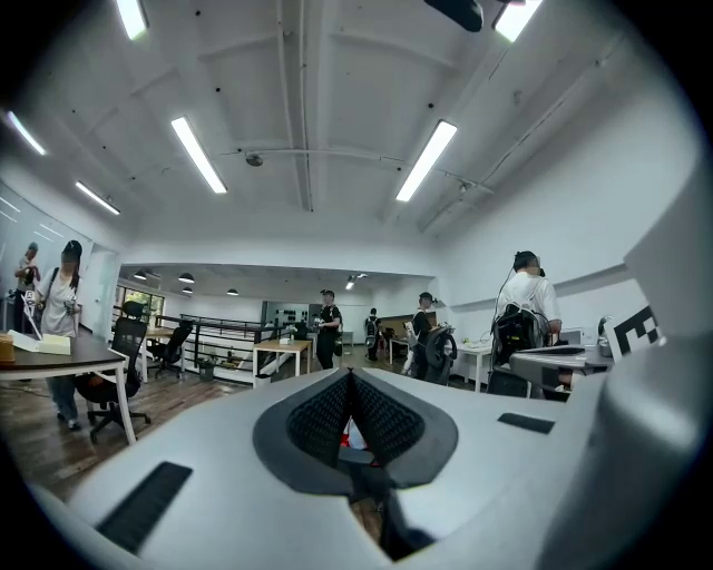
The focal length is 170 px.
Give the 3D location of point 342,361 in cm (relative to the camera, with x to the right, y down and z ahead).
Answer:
(-39.0, 236.9, 489.6)

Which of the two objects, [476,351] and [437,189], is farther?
[437,189]

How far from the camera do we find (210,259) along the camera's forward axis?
2736mm

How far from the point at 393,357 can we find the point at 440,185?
4968 mm

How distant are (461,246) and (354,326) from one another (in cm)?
437.7

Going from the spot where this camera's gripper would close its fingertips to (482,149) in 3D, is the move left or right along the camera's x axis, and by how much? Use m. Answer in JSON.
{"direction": "right", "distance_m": 1.747}

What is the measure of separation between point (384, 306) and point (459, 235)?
3.880 metres

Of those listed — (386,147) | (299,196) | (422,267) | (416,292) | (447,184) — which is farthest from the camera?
(416,292)

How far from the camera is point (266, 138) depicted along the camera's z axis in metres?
1.780

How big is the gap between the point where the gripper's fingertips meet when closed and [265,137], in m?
2.992

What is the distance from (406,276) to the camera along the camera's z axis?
358.8cm

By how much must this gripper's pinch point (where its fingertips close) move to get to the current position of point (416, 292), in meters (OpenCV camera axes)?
(1.773, 0.176, 4.648)

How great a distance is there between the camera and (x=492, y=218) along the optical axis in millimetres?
2182

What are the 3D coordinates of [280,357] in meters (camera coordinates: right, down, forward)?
(-2.071, 2.035, 4.206)

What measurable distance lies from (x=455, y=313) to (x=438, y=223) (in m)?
1.945

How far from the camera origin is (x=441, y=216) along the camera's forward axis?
291.0 centimetres

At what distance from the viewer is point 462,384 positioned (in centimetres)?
253.7

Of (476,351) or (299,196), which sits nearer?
(476,351)

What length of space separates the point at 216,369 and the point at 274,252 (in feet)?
8.318

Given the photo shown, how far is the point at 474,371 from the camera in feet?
8.243

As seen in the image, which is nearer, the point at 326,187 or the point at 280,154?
the point at 280,154

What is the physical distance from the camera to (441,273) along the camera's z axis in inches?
137.39

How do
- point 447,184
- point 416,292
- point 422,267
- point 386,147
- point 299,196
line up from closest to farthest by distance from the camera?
point 386,147, point 447,184, point 299,196, point 422,267, point 416,292

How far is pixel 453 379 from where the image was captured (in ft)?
9.396

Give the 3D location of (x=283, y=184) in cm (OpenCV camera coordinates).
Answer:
(-131.5, -184.5, 268.6)

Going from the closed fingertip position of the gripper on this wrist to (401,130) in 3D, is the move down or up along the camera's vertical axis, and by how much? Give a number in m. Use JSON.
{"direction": "up", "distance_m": 2.049}

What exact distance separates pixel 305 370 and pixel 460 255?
427.6 cm
